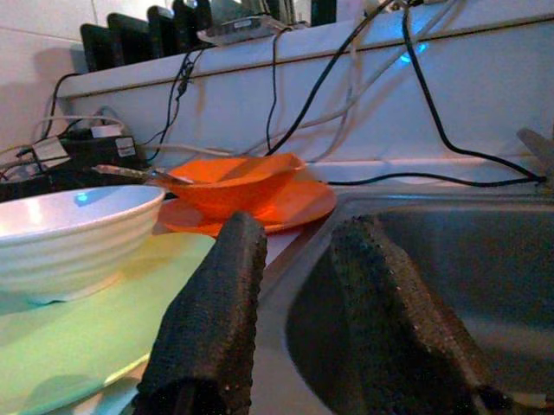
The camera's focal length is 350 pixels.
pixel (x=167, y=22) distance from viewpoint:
0.700 m
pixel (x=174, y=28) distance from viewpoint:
0.704 m
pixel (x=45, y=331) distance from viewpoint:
0.229 m
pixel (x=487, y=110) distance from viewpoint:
0.454 m
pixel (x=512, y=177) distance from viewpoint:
0.459 m
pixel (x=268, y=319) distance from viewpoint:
0.233 m
